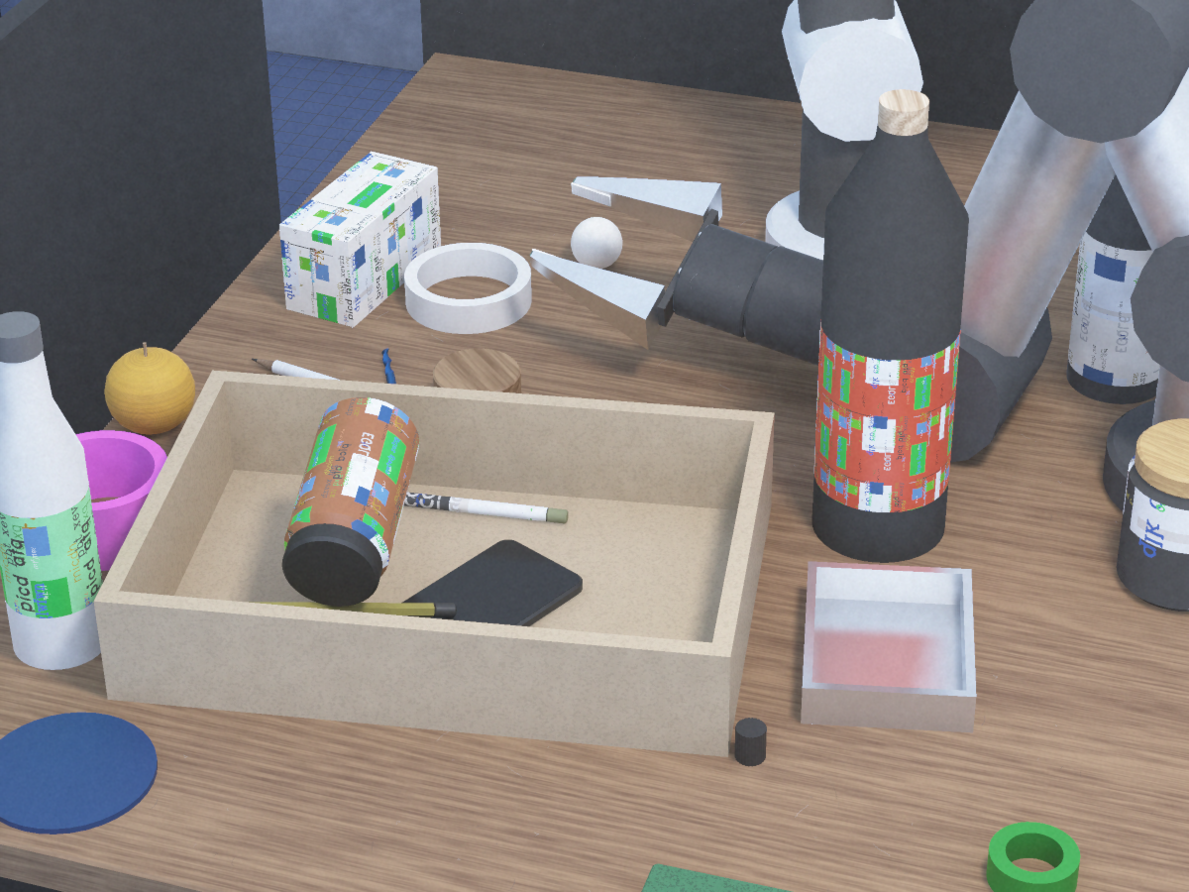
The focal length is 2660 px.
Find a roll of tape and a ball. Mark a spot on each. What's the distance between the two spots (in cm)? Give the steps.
Roll of tape: pixel (468, 309), depth ≈ 196.1 cm
Ball: pixel (596, 242), depth ≈ 202.4 cm
Difference across the image ≈ 11.0 cm
Depth difference = 202.4 − 196.1 = 6.3 cm
Total distance = √(difference across the image² + depth difference²) = √(11.0² + 6.3²) = 12.7 cm
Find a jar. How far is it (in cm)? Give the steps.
Location: (350, 501)
Edges: (320, 602), (381, 401)
Size in pixels = √((381 − 320)² + (602 − 401)²) = 210 px
True size ≈ 13.7 cm
Distance from the camera = focal length × true size / size in pixels = 2660 × 13.7 / 210 = 173.5 cm
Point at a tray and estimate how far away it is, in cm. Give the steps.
Location: (889, 647)
Edges: (805, 642), (974, 651)
Size in pixels = √((974 − 805)² + (651 − 642)²) = 169 px
True size ≈ 10.2 cm
Distance from the camera = focal length × true size / size in pixels = 2660 × 10.2 / 169 = 160.5 cm
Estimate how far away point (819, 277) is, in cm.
184.2
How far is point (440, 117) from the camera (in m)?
2.268
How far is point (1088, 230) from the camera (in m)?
1.833
